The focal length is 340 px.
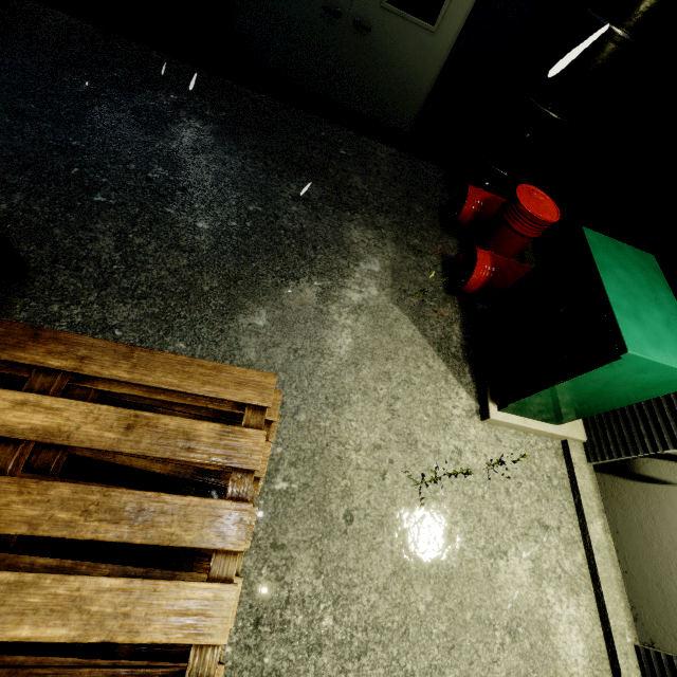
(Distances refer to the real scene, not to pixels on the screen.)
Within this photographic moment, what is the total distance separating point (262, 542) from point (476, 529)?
190 centimetres

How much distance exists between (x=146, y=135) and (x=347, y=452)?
14.0 feet

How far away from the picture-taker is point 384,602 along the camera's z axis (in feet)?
8.43

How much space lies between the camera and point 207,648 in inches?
48.1

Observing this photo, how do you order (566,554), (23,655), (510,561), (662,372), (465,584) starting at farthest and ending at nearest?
(566,554) → (510,561) → (465,584) → (662,372) → (23,655)

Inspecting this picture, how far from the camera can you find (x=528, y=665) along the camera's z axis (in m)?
2.68

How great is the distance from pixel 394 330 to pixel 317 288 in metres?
0.98

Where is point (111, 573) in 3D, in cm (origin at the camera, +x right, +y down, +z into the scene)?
(-92, 95, 137)

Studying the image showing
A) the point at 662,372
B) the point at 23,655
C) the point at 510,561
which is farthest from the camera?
the point at 510,561

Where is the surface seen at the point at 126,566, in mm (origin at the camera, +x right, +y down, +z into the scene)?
(-874, 940, 1396)

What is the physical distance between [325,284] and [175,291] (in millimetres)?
1538

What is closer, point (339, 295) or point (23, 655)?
point (23, 655)

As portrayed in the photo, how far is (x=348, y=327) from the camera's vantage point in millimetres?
3648

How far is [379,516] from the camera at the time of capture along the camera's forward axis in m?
2.85

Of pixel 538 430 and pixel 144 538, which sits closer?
pixel 144 538

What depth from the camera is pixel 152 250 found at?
131 inches

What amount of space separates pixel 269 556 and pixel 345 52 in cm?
630

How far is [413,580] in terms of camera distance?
2703 mm

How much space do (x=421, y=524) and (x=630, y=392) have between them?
2.11 meters

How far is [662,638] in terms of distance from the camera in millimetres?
2816

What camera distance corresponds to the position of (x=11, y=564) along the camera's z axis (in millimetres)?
1295

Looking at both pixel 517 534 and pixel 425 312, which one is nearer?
pixel 517 534

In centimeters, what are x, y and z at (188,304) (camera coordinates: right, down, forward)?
(-141, -32, 319)
